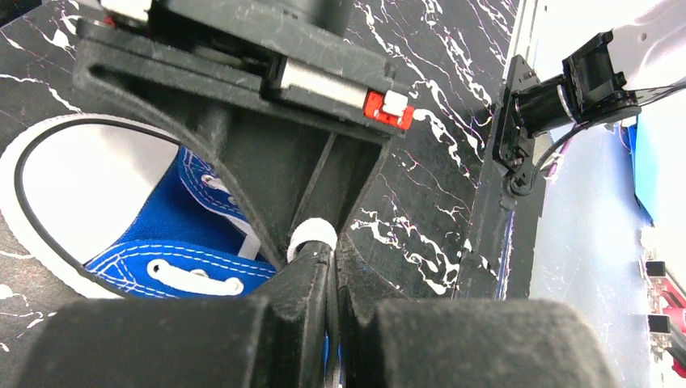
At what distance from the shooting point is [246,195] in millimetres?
127

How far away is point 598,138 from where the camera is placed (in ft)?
2.149

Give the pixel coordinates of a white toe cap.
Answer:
(76,190)

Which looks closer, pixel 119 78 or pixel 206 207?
pixel 119 78

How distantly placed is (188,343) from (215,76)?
0.286 ft

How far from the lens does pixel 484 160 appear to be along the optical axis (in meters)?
0.409

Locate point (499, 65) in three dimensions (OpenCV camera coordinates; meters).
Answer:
(0.224, -0.181, 0.478)

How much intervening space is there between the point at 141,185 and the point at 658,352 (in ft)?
2.771

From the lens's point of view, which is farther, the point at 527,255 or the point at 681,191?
the point at 681,191

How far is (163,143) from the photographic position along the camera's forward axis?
0.173 m

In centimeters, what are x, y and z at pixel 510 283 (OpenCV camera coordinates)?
(19.2, 9.4, 38.2)

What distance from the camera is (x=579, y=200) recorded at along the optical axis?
54.2 cm

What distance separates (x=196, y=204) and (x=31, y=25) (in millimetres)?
130

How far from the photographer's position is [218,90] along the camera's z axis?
10.1cm

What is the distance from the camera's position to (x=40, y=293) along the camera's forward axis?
16.1 centimetres

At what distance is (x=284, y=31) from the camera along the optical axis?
0.314 feet

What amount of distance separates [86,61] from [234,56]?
0.125 ft

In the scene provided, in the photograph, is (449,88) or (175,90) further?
(449,88)
